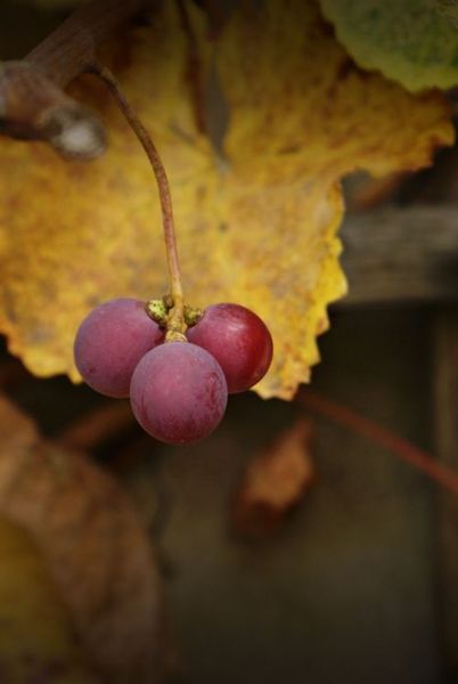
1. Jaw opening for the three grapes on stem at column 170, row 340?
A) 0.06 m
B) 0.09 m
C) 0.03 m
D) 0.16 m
C)
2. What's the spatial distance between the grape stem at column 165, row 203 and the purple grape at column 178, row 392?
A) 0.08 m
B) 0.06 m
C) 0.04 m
C)
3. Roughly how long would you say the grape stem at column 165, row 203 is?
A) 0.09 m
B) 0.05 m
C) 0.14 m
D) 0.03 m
B)
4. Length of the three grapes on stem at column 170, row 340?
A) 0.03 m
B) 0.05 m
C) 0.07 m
C)
